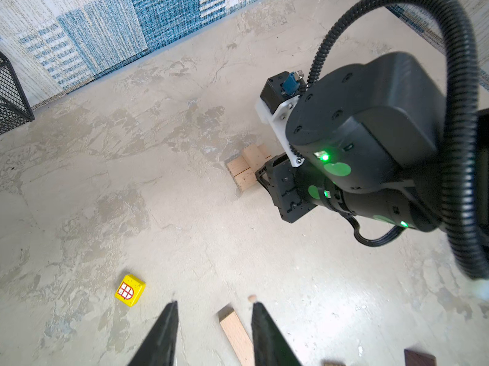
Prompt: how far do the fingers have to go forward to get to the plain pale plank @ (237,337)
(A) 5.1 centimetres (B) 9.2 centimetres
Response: (B)

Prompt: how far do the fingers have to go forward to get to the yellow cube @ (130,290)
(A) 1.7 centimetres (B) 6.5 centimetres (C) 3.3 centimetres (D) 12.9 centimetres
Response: (D)

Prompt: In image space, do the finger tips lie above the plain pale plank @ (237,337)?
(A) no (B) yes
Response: (B)

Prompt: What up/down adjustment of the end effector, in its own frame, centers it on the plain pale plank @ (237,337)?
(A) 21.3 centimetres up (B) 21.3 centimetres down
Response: (B)

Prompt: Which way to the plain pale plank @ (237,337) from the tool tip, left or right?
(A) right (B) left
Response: (A)

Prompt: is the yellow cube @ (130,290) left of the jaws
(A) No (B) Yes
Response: (B)

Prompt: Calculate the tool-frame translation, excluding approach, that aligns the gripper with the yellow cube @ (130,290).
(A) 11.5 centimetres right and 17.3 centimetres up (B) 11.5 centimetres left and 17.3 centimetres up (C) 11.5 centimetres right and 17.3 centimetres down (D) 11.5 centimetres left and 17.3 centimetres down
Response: (D)

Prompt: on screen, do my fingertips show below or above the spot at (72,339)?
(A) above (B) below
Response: (A)

